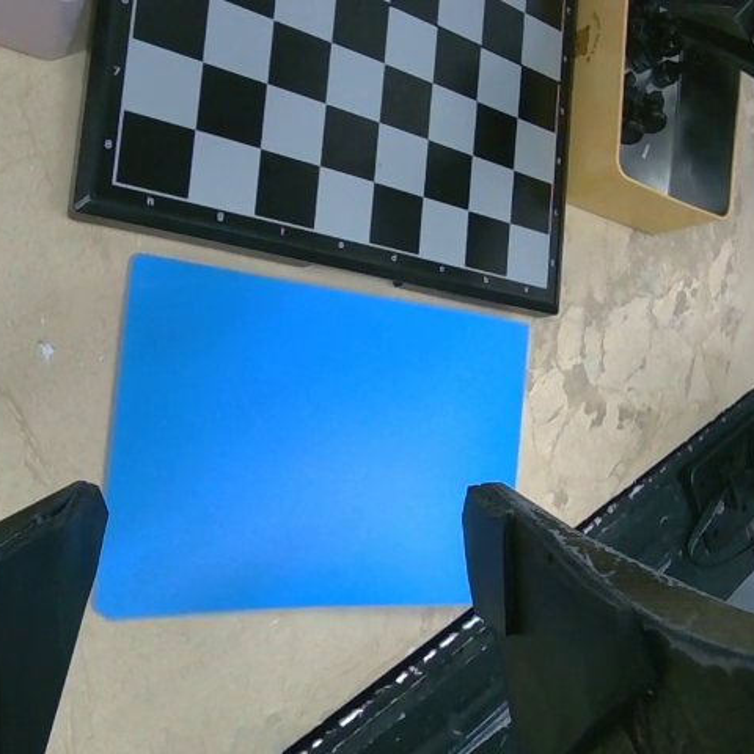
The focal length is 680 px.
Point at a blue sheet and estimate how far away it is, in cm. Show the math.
Position in the image: (319, 404)
Endpoints: (296, 607), (332, 289)
Size in the image = sqrt((332 - 296)^2 + (607 - 289)^2) = 320 px
Actual size: about 15.9 cm
Distance from the camera = focal length * actual size / size in the image = 680 * 15.9 / 320 = 33.8 cm
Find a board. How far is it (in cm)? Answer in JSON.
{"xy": [329, 132], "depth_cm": 33.0}
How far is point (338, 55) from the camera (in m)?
0.333
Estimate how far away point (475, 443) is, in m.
0.380
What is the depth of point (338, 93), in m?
0.333
